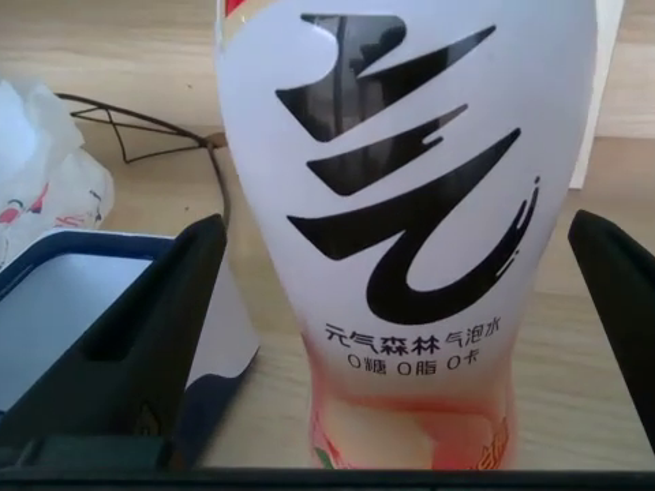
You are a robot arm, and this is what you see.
What's the camera depth reading for the bottle near (403,205)?
[a] 95 mm
[b] 43 mm
[c] 142 mm
[d] 64 mm

[d]

For this image, determine the depth of the spot at pixel (67,40).
[a] 1108 mm
[b] 535 mm

[b]

How far off is the spot at pixel (448,209) from whoever took this picture?
[a] 450 mm
[b] 64 mm
[c] 235 mm
[d] 123 mm

[b]

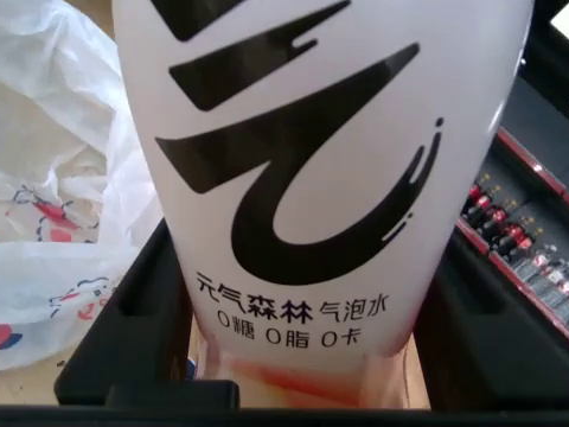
What's the camera depth reading for the spot at pixel (34,70)?
[a] 172 mm
[b] 368 mm
[c] 80 mm

[b]

For this image, determine the depth of the white label near (305,178).
[a] 173 mm
[b] 84 mm
[c] 59 mm
[d] 120 mm

[c]

How far off is the spot at pixel (38,100) from whoever took this picture?
[a] 384 mm
[b] 197 mm
[c] 750 mm

[a]

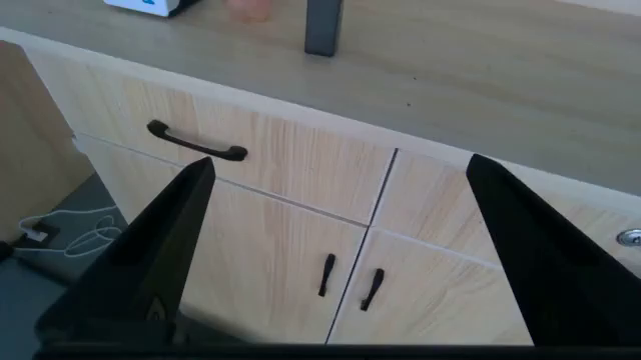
What's the camera depth reading for the spot at pixel (380,102)?
[a] 234 mm
[b] 334 mm

[b]

For this image, determine the depth of the spot at pixel (44,62).
[a] 380 mm
[b] 575 mm

[a]

How far off is the spot at pixel (528,279) from whoever took this picture?
[a] 87 mm
[b] 339 mm
[c] 172 mm

[a]

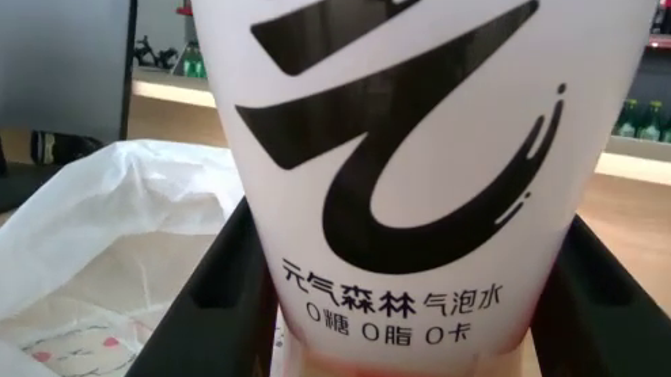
What's the camera depth reading for the bottle near (406,151)?
[a] 16 mm
[b] 25 mm
[c] 38 mm
[d] 58 mm

[d]

For this image, determine the depth of the spot at pixel (22,312).
[a] 823 mm
[b] 388 mm
[c] 565 mm

[b]

How far off is the spot at pixel (414,362) from whoever took this picture?
[a] 147 mm
[b] 82 mm
[c] 262 mm
[d] 46 mm

[b]

